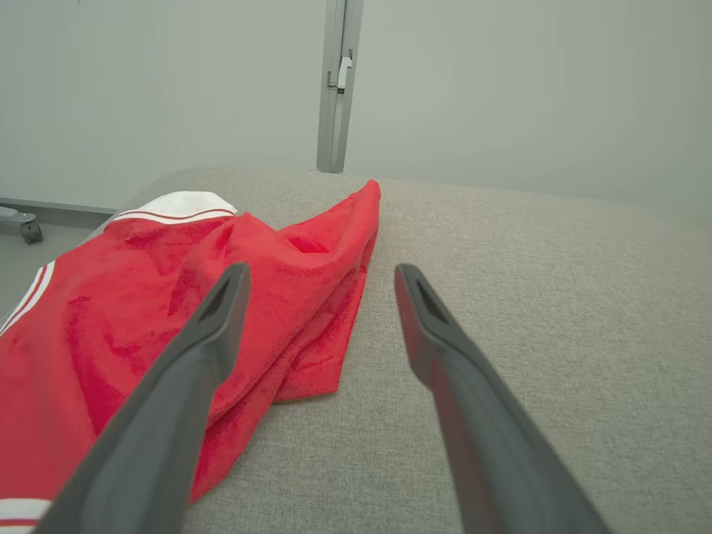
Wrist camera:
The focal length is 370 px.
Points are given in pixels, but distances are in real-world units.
The segment joining the point at (129, 22) and the point at (274, 181) has a length of 51.1 cm.
In the depth comparison of the point at (487, 208) and the point at (129, 22), the closer one is the point at (487, 208).
The camera sees the point at (294, 251) at a depth of 23.2 cm.
The image puts the point at (274, 181) at a depth of 45.4 cm.
The camera sees the point at (316, 205) at a depth of 39.9 cm.
From the viewpoint of this photo, the point at (515, 148) is 77.4 cm away.
